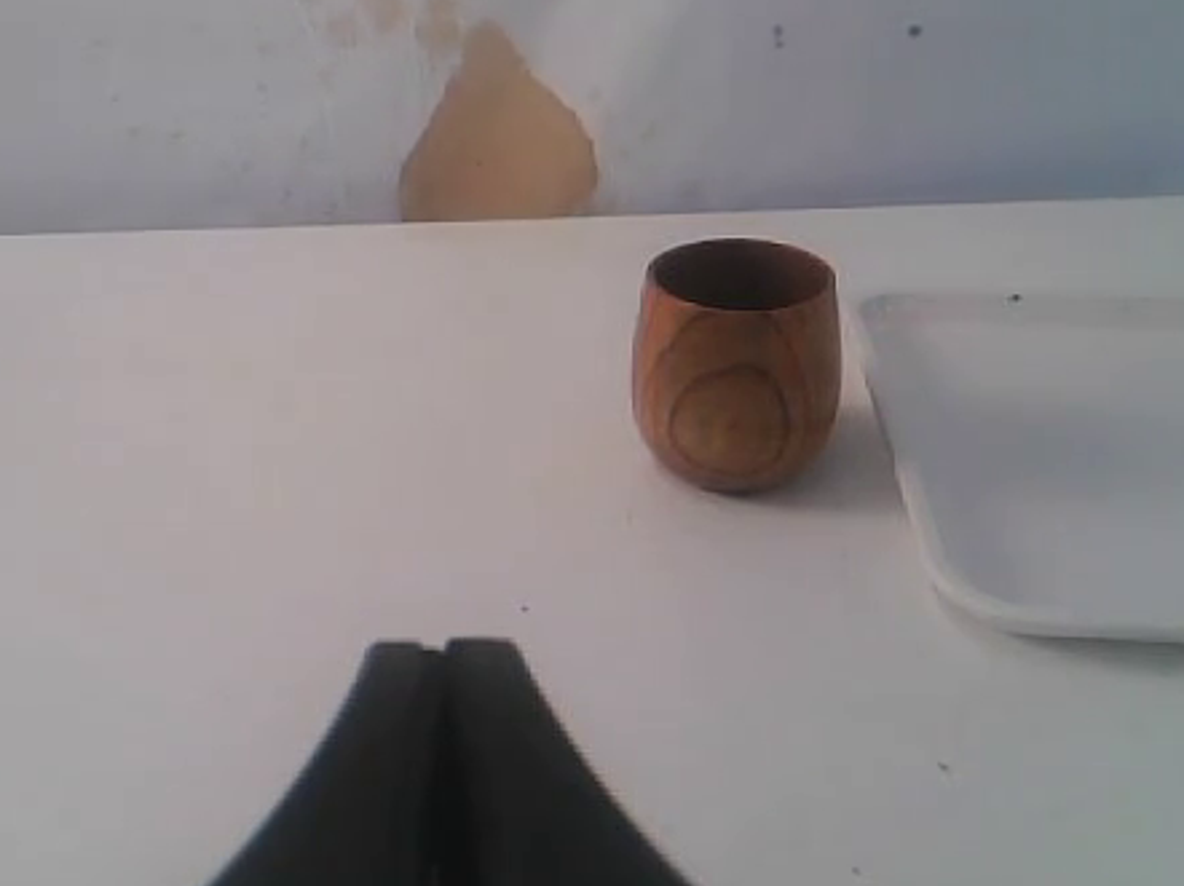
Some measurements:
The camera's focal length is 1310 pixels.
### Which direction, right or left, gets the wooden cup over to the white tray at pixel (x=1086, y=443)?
Right.

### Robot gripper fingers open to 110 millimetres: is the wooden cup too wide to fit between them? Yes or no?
No.

